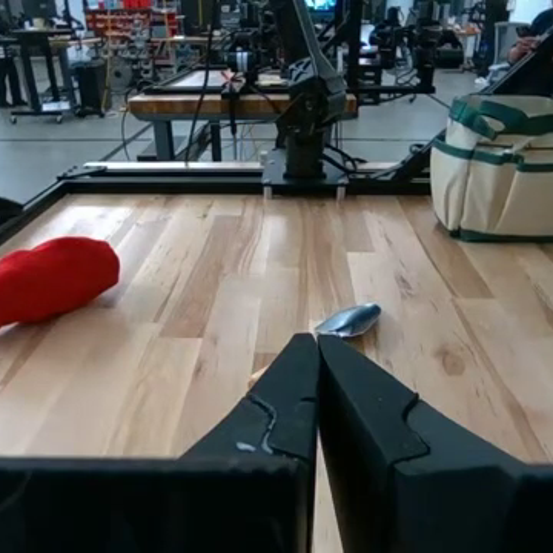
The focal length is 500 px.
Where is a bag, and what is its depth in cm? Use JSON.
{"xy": [530, 166], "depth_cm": 52.4}
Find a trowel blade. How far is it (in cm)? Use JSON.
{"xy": [347, 321], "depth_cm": 41.2}
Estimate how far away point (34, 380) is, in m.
0.370
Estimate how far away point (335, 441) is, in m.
0.085
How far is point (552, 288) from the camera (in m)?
0.490
